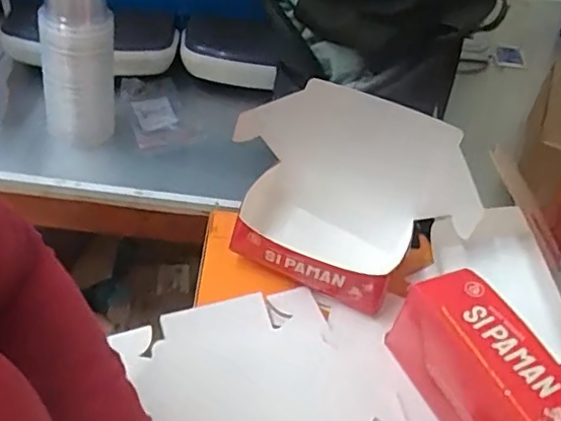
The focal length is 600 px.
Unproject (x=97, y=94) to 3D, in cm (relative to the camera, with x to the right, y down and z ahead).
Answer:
(-25.5, -16.1, 81.6)

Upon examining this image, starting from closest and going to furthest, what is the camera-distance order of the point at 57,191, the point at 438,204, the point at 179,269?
the point at 438,204, the point at 57,191, the point at 179,269

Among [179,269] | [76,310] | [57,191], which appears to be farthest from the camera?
[179,269]

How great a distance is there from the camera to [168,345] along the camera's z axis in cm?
59.1

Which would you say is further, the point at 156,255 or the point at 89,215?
the point at 156,255

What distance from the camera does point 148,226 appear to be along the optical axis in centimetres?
79.3

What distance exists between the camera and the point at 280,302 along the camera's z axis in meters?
0.65

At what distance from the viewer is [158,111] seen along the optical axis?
882 mm

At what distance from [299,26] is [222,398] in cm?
42.1

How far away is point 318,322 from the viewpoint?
25.22 inches

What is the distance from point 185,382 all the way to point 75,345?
0.20 metres

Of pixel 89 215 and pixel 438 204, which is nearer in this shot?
pixel 438 204

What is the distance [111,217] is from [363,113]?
1.204 ft

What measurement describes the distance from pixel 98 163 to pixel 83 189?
0.251ft

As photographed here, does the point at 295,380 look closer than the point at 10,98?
Yes

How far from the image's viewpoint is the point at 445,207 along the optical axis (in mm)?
669

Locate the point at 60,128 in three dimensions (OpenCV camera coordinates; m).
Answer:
(-0.302, -0.113, 0.803)

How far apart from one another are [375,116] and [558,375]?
0.951 ft

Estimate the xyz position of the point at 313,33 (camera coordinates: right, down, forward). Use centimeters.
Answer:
(3.8, -20.4, 68.6)

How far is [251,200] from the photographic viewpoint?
0.78 meters

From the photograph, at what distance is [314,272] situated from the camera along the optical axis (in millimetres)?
632

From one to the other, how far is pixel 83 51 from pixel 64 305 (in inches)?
16.18

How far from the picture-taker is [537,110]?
2.940 ft
